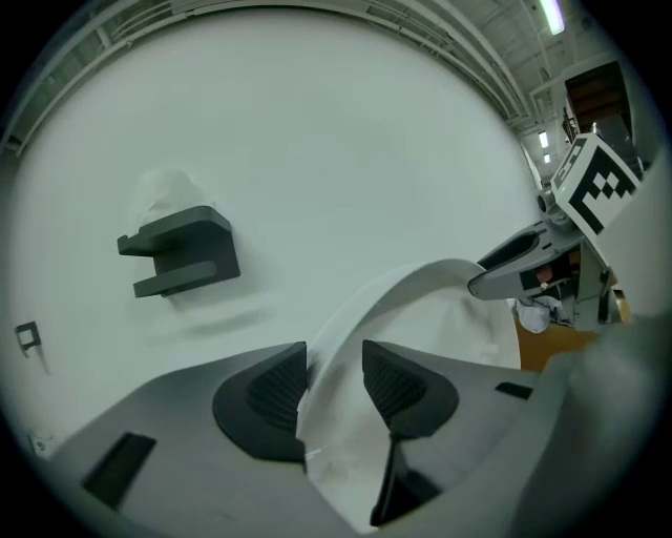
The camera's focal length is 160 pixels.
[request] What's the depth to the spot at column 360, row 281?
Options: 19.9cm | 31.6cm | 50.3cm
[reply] 31.6cm
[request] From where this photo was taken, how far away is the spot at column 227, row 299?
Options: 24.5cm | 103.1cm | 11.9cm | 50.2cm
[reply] 24.5cm
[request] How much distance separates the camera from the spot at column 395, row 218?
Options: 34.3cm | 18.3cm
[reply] 34.3cm
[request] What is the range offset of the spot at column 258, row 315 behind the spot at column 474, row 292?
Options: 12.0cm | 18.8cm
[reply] 12.0cm
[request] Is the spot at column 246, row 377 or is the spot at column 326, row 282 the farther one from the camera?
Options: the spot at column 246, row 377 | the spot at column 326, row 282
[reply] the spot at column 326, row 282
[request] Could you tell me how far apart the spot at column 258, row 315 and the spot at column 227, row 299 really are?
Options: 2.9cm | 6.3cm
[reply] 6.3cm
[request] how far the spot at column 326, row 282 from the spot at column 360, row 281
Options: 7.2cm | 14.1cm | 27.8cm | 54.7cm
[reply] 7.2cm
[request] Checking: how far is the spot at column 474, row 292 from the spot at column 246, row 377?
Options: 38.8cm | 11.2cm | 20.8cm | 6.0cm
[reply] 20.8cm
